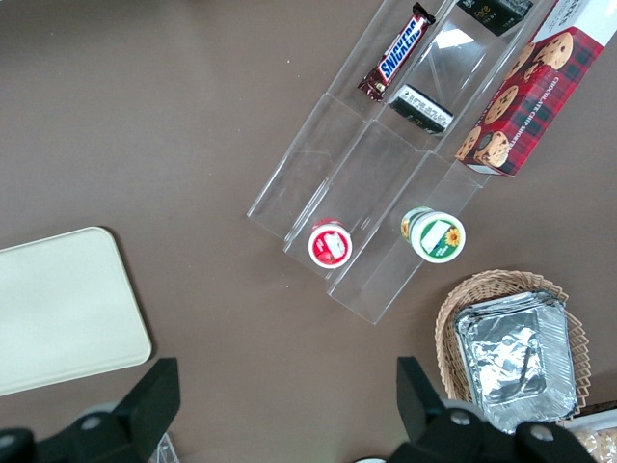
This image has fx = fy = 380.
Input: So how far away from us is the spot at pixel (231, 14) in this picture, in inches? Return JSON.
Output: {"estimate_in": 21.8}
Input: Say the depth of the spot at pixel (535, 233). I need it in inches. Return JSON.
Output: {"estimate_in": 23.8}
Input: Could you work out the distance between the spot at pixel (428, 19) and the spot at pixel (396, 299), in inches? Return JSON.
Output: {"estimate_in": 15.8}
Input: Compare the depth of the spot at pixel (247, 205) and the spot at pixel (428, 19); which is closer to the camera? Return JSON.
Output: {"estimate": "spot at pixel (428, 19)"}
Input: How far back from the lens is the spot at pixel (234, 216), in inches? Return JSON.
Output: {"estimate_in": 23.9}
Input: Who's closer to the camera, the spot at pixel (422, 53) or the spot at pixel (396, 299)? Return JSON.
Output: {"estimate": "spot at pixel (422, 53)"}
